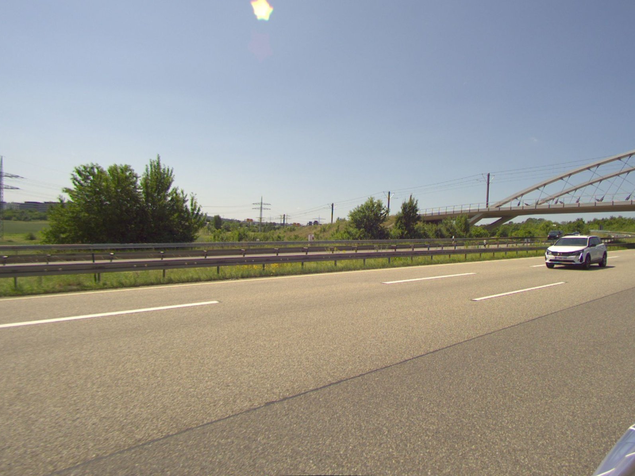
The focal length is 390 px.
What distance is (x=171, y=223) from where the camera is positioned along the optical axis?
32612 millimetres

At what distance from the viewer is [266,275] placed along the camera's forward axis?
15.5m

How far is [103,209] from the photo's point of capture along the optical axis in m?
31.0

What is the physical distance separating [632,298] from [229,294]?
32.7 feet

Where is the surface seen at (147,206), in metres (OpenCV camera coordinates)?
(-13.29, -2.36, 31.01)

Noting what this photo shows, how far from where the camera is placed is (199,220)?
34363mm

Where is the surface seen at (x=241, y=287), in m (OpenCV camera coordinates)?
(-2.29, 1.44, 11.94)

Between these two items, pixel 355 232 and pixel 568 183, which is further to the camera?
pixel 568 183

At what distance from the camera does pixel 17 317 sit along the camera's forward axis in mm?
7571

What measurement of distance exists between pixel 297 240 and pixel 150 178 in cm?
1391

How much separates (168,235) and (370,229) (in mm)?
25035

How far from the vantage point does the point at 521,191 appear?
6739 centimetres

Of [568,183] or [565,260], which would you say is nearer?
[565,260]

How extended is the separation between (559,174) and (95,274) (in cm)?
6792

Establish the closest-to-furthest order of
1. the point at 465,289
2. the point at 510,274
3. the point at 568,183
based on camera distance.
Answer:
the point at 465,289 → the point at 510,274 → the point at 568,183

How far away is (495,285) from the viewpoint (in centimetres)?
1223

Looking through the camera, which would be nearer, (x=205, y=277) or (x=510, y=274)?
(x=205, y=277)

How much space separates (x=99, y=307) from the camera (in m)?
8.68

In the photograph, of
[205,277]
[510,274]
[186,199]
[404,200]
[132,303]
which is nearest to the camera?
[132,303]

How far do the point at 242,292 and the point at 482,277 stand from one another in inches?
355

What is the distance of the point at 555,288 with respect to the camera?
11.3m

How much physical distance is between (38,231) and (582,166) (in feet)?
224

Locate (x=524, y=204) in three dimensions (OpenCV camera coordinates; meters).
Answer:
(35.34, -5.42, 66.21)
